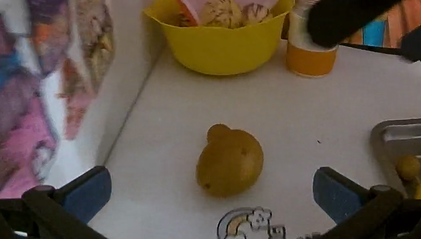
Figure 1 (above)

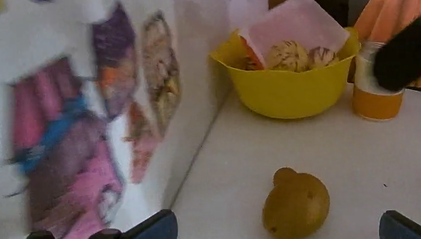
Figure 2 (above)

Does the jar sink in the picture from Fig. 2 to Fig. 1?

No

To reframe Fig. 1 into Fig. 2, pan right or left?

Left

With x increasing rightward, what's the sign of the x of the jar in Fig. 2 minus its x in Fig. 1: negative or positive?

Positive

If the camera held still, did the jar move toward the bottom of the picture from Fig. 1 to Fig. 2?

Yes

